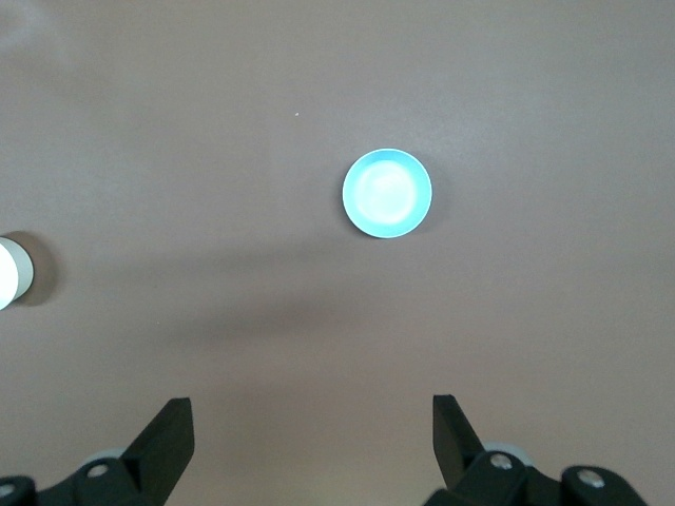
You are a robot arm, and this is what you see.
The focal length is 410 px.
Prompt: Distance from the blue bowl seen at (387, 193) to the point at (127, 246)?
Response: 406 millimetres

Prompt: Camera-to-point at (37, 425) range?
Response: 681 millimetres

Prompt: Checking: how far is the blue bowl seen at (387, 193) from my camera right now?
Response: 588 millimetres

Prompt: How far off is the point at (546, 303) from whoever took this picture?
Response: 610 millimetres

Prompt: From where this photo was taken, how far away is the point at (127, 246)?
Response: 627 millimetres

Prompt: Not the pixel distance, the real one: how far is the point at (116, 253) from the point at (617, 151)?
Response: 754 millimetres

